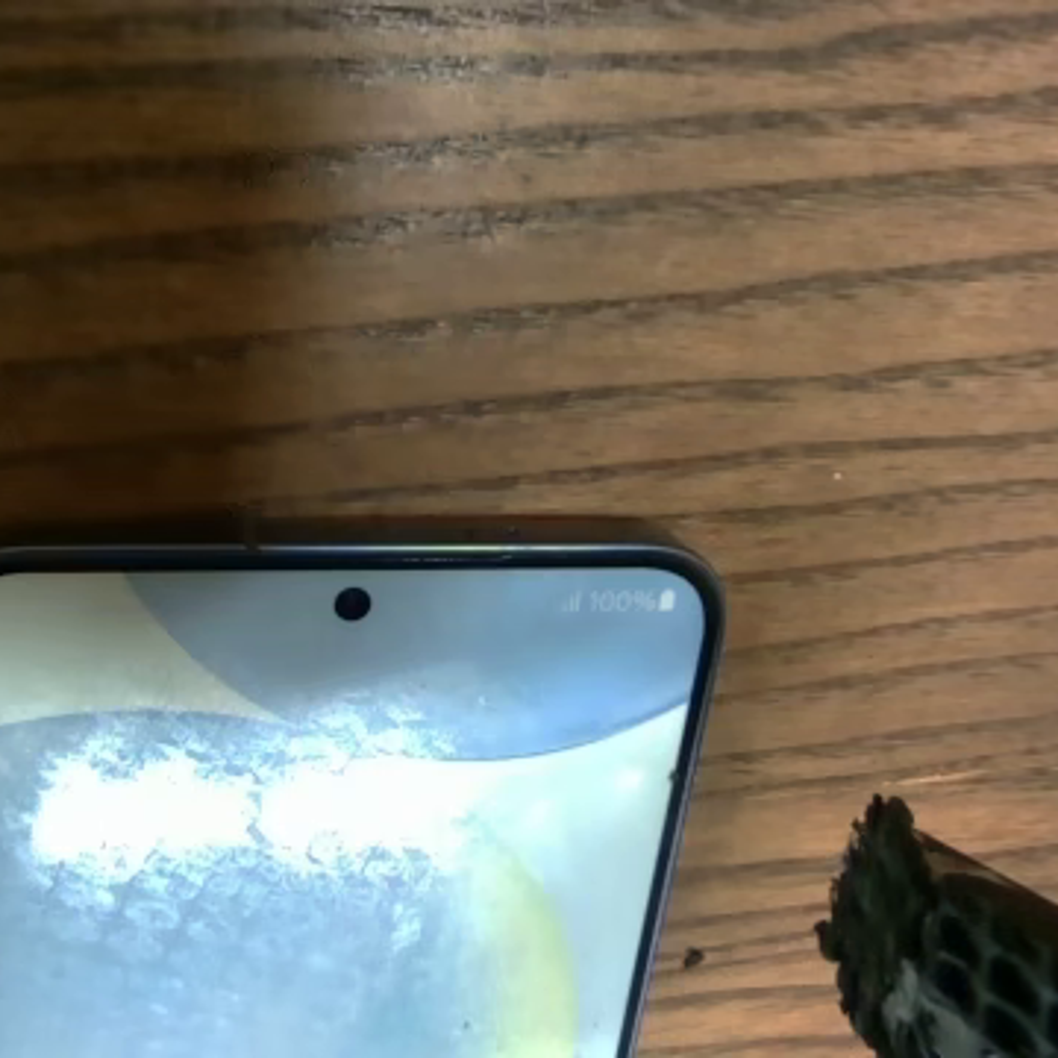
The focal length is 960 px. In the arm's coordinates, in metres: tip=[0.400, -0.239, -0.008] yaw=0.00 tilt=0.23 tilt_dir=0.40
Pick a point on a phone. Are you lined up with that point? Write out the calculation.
Phone: pixel (307, 759)
Going straight down, the gripper lands at: (392, 858)
Gap right in the picture: about -0.009 m
Gap up in the picture: about 0.012 m
Picture right, in the arm's axes = (cos(yaw), sin(yaw)) = (cos(0.00), sin(0.00)) = (1.000, 0.000)
Picture up, in the arm's axes = (-sin(yaw), cos(yaw)) = (0.000, 1.000)
Move = gap right * picture right + gap up * picture up = -0.009 * (1.000, 0.000) + 0.012 * (0.000, 1.000) = (-0.009, 0.012) m
New position = tip + move = (0.400, -0.239) + (-0.009, 0.012) = (0.391, -0.227) m
Distance to move = sqrt((-0.009)^2 + 0.012^2) = 0.015 m
Lined up (within 0.02 m)? 0.015 < 0.02, so yes
